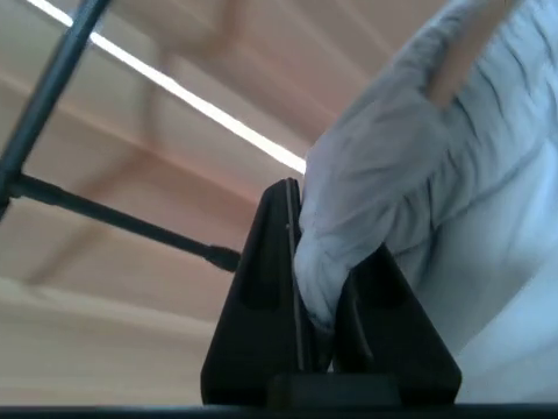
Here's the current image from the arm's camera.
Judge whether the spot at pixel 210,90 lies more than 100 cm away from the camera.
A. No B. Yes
A
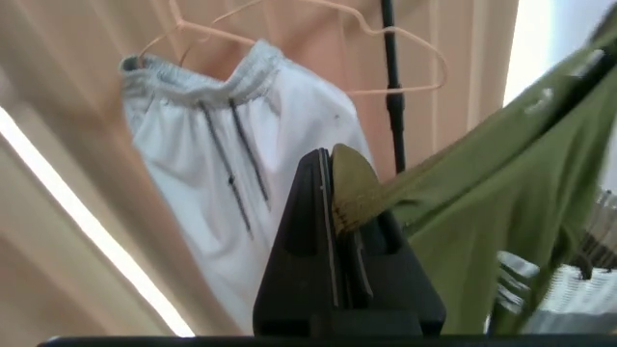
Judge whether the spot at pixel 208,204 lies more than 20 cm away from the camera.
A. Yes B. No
A
